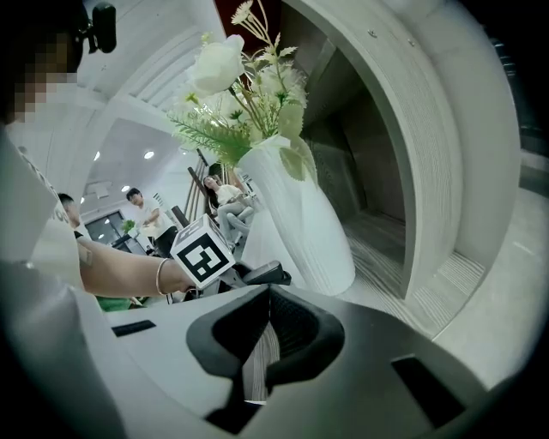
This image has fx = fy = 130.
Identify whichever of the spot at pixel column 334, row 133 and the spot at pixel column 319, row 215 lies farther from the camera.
The spot at pixel column 334, row 133 is further.
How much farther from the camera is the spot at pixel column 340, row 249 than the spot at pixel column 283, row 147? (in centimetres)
5.5 centimetres, approximately.
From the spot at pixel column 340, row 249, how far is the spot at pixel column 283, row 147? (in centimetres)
Best guess: 14.4 centimetres.
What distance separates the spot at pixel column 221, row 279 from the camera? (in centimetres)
16.9 centimetres, roughly.
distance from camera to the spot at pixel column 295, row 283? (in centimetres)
I'd estimate 25.2 centimetres.
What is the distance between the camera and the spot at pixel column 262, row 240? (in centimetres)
52.3 centimetres.
